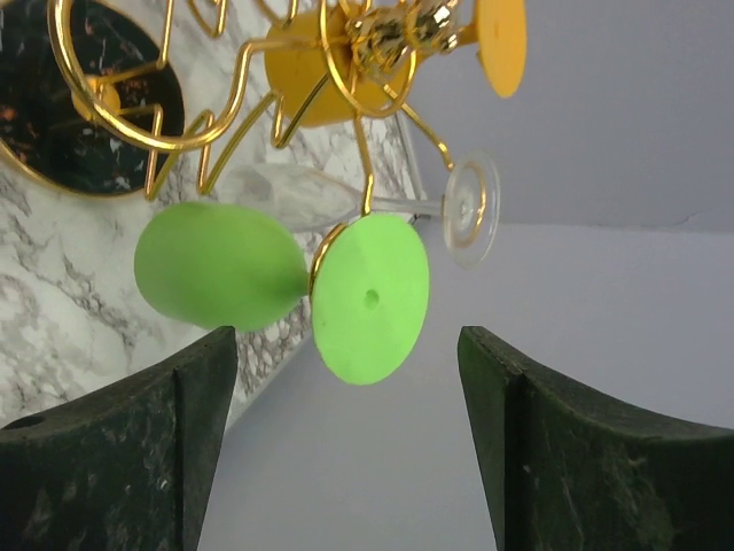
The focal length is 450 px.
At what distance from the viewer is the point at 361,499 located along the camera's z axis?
452 millimetres

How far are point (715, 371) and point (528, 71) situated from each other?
420 millimetres

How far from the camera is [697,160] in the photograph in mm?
553

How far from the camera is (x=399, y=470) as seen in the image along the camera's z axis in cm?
46.6

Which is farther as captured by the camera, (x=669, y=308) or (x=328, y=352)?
(x=669, y=308)

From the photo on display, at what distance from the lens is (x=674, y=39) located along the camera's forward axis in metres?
0.49

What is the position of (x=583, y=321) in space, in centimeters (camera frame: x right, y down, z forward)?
(26.1, 5.4, 54.7)

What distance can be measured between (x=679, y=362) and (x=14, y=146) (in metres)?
0.62

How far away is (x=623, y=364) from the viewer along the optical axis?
484 mm

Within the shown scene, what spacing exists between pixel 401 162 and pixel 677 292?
16.87 inches

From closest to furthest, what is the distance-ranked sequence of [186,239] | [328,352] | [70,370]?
[328,352], [186,239], [70,370]

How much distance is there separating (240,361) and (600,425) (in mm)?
498

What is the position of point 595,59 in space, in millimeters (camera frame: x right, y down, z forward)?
(278, -267, 547)

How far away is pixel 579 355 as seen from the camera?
1.678ft

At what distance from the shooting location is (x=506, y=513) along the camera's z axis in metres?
0.10

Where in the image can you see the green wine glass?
(219, 266)

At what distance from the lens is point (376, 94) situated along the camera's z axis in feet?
0.70

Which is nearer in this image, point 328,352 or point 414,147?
point 328,352
